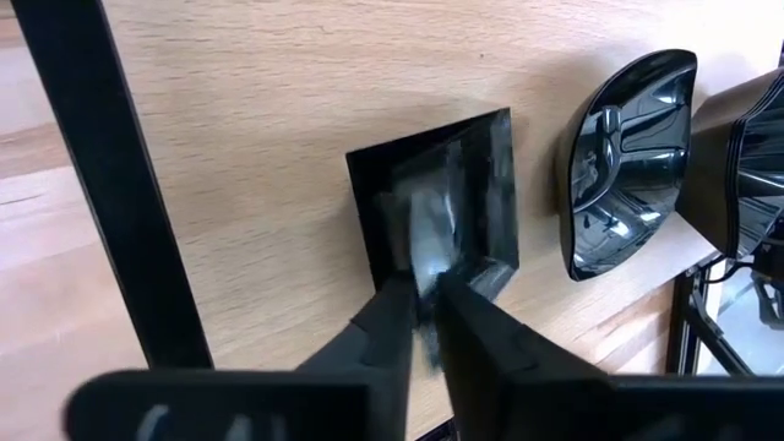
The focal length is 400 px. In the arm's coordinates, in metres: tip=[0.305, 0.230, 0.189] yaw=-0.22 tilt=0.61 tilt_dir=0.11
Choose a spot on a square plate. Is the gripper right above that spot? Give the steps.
Square plate: pixel (447, 184)
Where the gripper would land: (373, 267)
Gap right in the picture ≈ 0.010 m
Gap up in the picture ≈ 0.030 m
Picture right, in the arm's axes = (cos(yaw), sin(yaw)) = (cos(-0.22), sin(-0.22)) = (0.976, -0.218)
Picture up, in the arm's axes = (-sin(yaw), cos(yaw)) = (0.218, 0.976)
Move = gap right × picture right + gap up × picture up = 0.010 × (0.976, -0.218) + 0.030 × (0.218, 0.976) = (0.016, 0.027) m
Goal = tip + move = (0.305, 0.230) + (0.016, 0.027) = (0.321, 0.257) m
Distance to move = √(0.016² + 0.027²) = 0.031 m
Lined up (within 0.02 m)? 0.031 ≥ 0.02, so no
